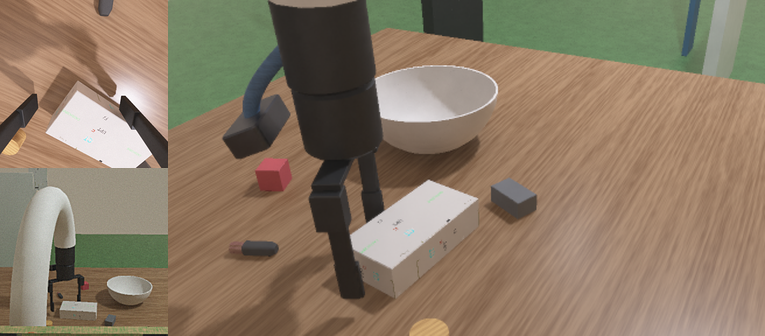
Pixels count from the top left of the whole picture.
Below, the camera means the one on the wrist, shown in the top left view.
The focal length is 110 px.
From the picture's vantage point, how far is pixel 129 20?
0.442 feet

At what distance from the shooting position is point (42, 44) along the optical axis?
141mm

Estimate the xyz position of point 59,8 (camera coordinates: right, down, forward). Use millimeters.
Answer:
(-28, -86, 129)

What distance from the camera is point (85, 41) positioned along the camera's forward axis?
14.1cm

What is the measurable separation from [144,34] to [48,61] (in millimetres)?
125

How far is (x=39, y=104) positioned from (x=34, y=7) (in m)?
0.12

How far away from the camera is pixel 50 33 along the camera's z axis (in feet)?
0.45

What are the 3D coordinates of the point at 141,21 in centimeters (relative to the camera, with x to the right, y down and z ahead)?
(6.7, -7.4, 13.5)

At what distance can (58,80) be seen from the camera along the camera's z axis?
0.16m

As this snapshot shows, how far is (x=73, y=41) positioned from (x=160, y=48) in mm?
111

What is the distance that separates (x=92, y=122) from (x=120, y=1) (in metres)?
0.14

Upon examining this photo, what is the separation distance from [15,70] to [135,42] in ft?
0.53

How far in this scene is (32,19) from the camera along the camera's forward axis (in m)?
0.13

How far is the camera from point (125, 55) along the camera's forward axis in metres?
0.15

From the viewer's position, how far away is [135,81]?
0.16 meters

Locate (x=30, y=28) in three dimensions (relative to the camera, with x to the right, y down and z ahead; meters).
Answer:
(-0.065, -0.067, 0.134)

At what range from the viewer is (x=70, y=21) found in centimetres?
13.3
